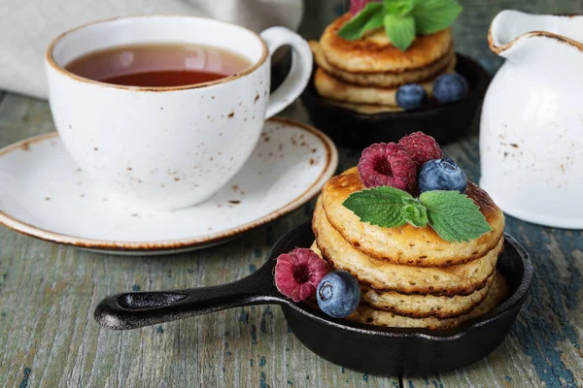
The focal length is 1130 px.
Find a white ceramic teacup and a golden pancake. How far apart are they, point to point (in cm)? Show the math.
White ceramic teacup: pixel (168, 118), depth ~ 47.2 cm
Golden pancake: pixel (421, 302), depth ~ 40.1 cm
Gap across the image ~ 11.9 cm
Depth gap = 47.2 - 40.1 = 7.1 cm
Straight-line distance = sqrt(gap across the image**2 + depth gap**2) = sqrt(11.9**2 + 7.1**2) = 13.9 cm
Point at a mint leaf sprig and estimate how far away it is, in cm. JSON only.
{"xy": [420, 211], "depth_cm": 39.6}
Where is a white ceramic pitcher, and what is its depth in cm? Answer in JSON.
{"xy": [534, 119], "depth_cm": 50.0}
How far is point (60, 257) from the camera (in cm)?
49.6
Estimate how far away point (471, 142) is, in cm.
60.8
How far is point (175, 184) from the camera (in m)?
0.499
